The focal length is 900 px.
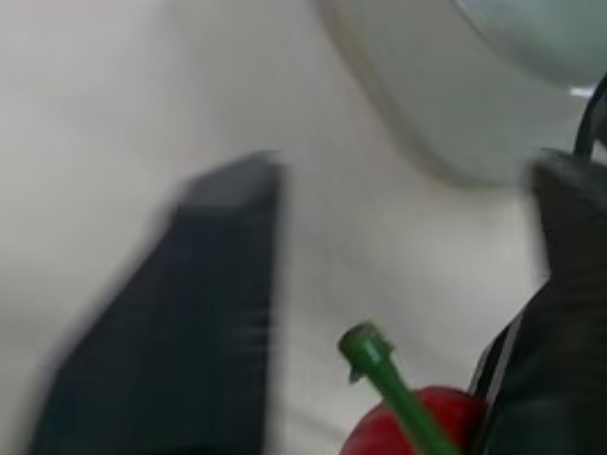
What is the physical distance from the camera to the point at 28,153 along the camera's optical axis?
314 mm

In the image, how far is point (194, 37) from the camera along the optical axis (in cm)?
38.4

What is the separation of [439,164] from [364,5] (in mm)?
78

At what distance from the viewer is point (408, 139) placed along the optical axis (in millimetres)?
393

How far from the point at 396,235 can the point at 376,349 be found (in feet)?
0.87

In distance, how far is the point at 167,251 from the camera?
74 mm

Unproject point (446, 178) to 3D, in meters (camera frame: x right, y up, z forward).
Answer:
(0.063, 0.022, 0.393)

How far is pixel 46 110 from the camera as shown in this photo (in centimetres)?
33.0

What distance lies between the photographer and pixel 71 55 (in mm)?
350

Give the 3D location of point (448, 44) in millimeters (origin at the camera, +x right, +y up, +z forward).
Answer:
(59, 74, 358)

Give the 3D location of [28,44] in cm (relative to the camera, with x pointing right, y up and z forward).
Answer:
(-10.6, 7.1, 34.4)

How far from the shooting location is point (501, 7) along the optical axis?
47.3 cm

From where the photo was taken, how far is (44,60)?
1.125ft

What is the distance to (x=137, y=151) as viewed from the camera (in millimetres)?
334
